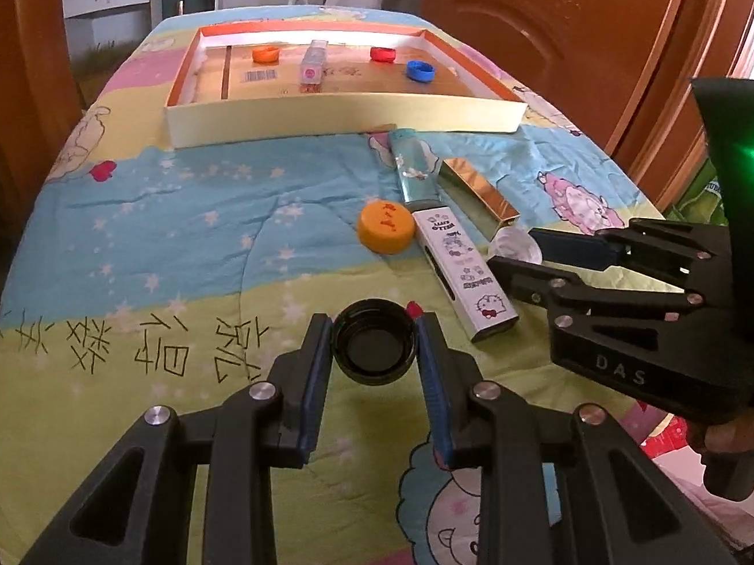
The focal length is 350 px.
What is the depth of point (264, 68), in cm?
32.0
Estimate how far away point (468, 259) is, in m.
0.175
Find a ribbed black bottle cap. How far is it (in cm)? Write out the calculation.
Location: (376, 349)
Endpoints: (374, 298), (374, 386)
Apparent size = 386 - 298 = 88 px
True size ≈ 3.1 cm
Distance from the camera = focal length * true size / apparent size = 350 * 3.1 / 88 = 12.3 cm
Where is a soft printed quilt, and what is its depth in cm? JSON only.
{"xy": [179, 233], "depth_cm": 16.5}
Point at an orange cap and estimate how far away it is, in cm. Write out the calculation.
Location: (386, 227)
Endpoints: (356, 222), (416, 233)
Apparent size = sqrt((416 - 356)^2 + (233 - 222)^2) = 61 px
True size ≈ 3.1 cm
Distance from the camera = focal length * true size / apparent size = 350 * 3.1 / 61 = 17.8 cm
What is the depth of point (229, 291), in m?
0.149
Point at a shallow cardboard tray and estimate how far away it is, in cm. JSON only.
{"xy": [344, 118], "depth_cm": 24.6}
